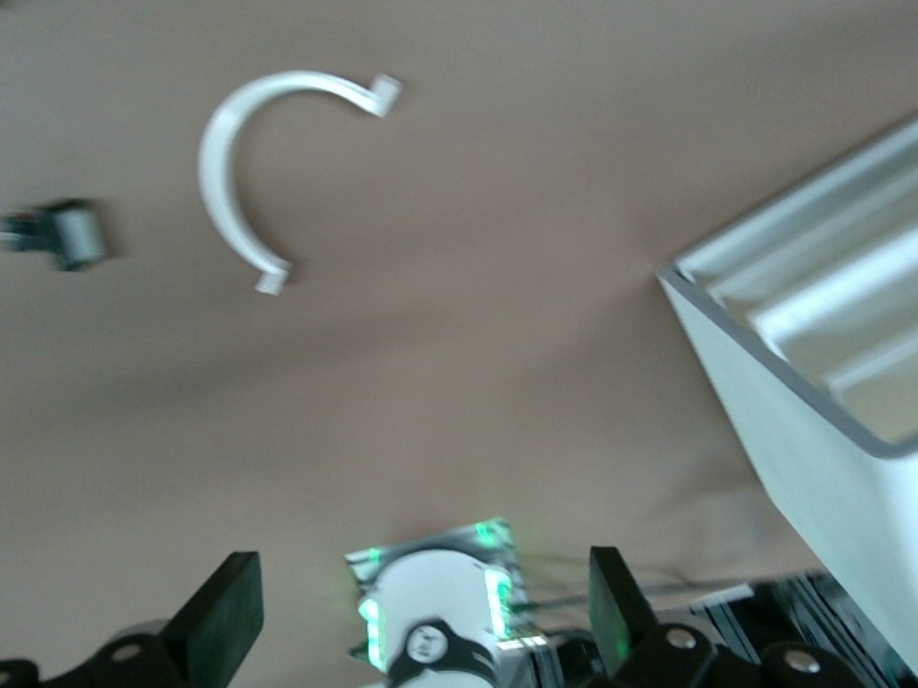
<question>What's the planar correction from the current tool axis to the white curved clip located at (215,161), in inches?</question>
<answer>7.0 inches left, then 7.2 inches up.</answer>
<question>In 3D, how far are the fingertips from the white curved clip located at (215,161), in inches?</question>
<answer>Roughly 14.7 inches.</answer>
